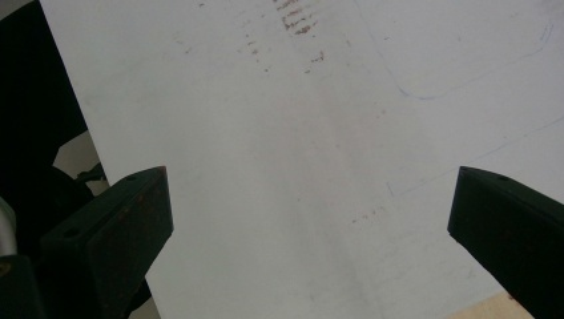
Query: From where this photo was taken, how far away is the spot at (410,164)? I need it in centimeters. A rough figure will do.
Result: Depth: 28 cm.
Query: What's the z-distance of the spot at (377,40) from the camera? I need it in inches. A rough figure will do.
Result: Close to 12 in.
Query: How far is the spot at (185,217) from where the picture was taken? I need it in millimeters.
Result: Its depth is about 281 mm.
